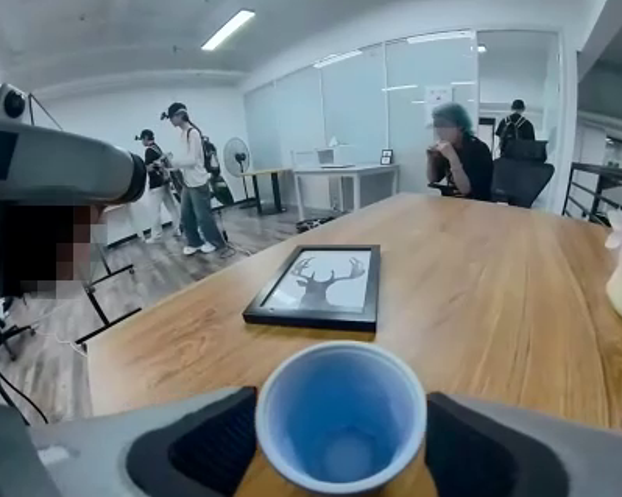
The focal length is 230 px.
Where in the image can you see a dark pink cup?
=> No dark pink cup in this image.
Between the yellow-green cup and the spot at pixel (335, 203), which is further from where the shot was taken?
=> Not in this picture.
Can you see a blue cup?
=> Yes.
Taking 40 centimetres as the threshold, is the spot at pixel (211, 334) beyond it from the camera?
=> No.
